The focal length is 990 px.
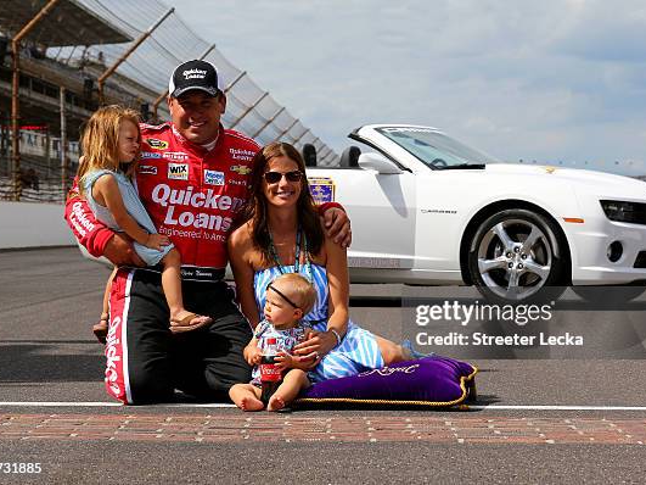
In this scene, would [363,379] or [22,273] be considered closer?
[363,379]

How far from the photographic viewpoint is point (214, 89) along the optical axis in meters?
4.61

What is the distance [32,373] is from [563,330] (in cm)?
316

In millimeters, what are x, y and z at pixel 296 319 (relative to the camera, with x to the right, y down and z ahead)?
(-116, 335, 4283)

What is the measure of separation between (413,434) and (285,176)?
141 cm

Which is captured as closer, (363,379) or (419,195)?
(363,379)

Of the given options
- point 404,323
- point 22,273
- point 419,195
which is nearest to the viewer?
point 404,323

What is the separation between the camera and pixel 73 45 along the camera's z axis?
1359 inches

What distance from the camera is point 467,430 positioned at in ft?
12.4

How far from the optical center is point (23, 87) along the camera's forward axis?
113 feet

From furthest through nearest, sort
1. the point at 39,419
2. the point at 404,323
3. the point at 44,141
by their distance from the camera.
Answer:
the point at 44,141 > the point at 404,323 > the point at 39,419

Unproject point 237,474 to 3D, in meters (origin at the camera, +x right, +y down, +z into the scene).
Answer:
(-0.27, 0.73, 3.12)

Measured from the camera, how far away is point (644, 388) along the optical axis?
484 cm

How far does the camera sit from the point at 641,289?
25.5 ft

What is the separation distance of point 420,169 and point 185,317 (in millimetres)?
3997

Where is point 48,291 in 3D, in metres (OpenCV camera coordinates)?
(-3.02, 0.54, 10.90)

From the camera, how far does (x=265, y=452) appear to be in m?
3.41

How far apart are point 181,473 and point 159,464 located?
0.46 feet

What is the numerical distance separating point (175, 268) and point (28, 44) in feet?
75.9

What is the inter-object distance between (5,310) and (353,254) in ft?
10.7

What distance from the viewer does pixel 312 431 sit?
3770mm

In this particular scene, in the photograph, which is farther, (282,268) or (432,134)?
(432,134)

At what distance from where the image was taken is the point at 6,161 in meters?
31.9
